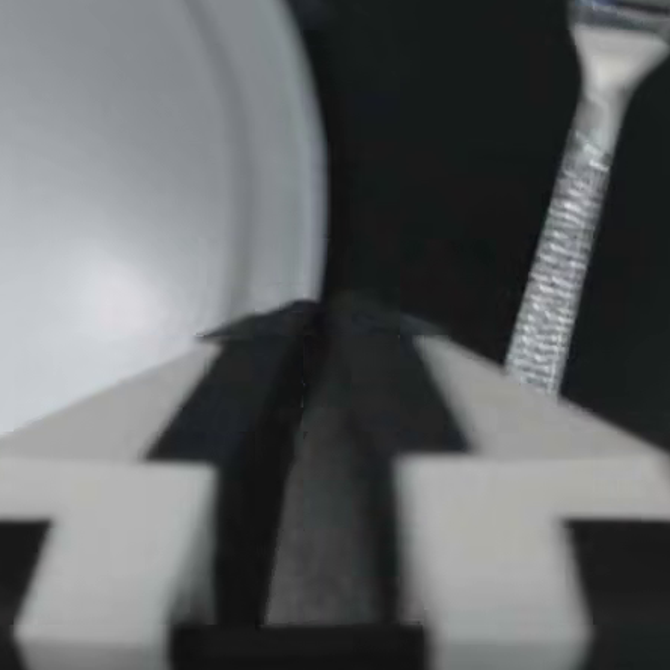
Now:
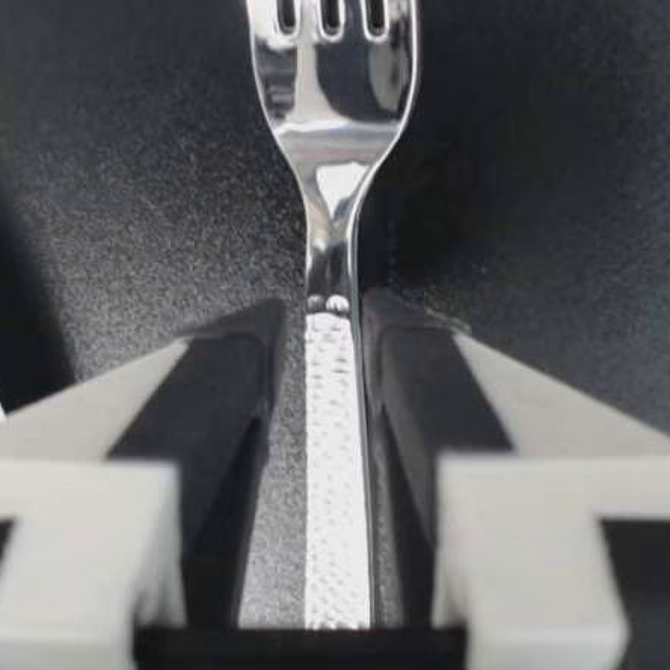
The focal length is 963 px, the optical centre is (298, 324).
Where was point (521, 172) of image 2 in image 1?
out of view
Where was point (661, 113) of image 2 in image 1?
out of view
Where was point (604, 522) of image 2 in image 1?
on the gripper
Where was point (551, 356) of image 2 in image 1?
out of view
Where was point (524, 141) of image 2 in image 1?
out of view
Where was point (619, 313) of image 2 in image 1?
out of view
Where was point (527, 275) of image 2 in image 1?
out of view
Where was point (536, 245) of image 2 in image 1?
out of view
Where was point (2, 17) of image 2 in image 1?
out of view
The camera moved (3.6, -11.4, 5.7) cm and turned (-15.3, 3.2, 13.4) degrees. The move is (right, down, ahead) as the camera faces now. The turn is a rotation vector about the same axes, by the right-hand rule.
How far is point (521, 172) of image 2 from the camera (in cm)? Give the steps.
Same point in image 1: out of view, so can't triangulate
Estimated depth ≈ 14.6 cm
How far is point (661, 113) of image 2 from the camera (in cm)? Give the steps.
Same point in image 1: out of view, so can't triangulate
Estimated depth ≈ 13.8 cm
